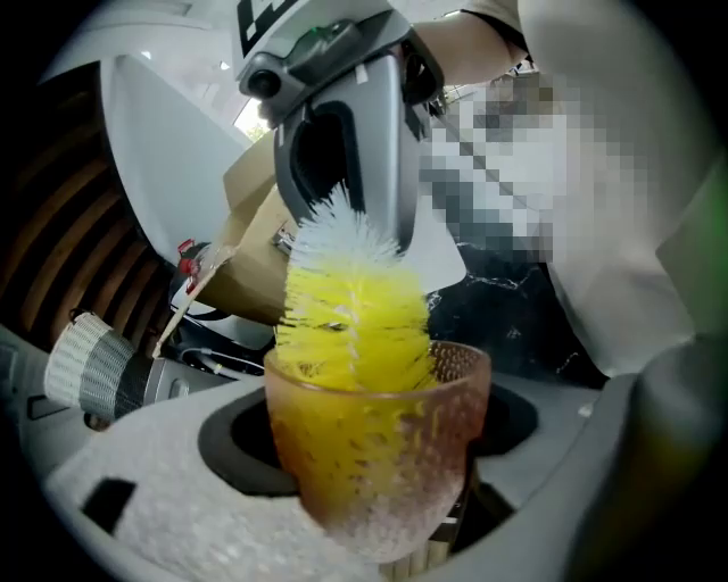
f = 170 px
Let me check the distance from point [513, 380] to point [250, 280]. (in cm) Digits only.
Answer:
54.6
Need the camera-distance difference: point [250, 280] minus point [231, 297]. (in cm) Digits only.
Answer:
-7.6
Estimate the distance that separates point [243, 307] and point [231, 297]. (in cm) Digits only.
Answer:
10.1
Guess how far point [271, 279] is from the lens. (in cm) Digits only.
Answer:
44.9
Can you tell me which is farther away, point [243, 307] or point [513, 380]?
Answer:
point [243, 307]
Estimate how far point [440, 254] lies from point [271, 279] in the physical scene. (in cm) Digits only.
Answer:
43.6
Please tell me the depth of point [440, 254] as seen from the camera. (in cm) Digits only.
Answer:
27.3
